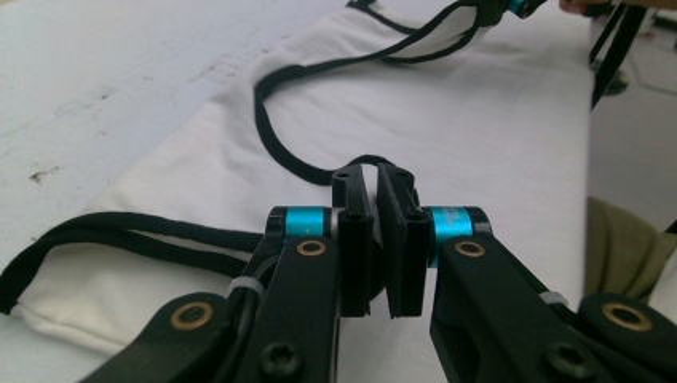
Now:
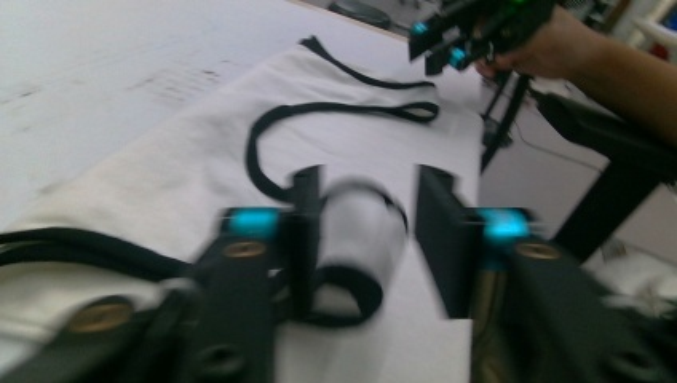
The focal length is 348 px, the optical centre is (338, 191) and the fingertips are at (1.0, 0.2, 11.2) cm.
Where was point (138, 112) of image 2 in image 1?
[200, 105]
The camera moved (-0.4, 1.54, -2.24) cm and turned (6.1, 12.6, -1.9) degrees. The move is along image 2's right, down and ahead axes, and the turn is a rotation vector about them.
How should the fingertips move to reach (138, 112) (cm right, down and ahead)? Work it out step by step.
Match in image 1: (200, 105)
Lens distortion: small
Corrected for the turn = (200, 105) rotated by (-6.1, -12.6, 1.9) degrees = (109, 129)
Parallax in x = 109 - 138 = -29 px
Pixels from centre = 109 - 338 = -229 px
Depth = (focal length * move right - pixels from centre * move ahead) / parallax = (348 * (-0.4) - (-229) * (-2.24)) / (-29) = (-139.2 - 512.96) / (-29) = -652.16 / (-29) = 22.5 cm
Right of the camera: about -13.1 cm
Down from the camera: about -5.2 cm
Offset = (right, down, depth) - fingertips = (-13.1, -5.2, 22.5) - (1.0, 0.2, 11.2) = (-14.1, -5.4, 11.3) cm
If I closed now, would that point be between the fingertips? no
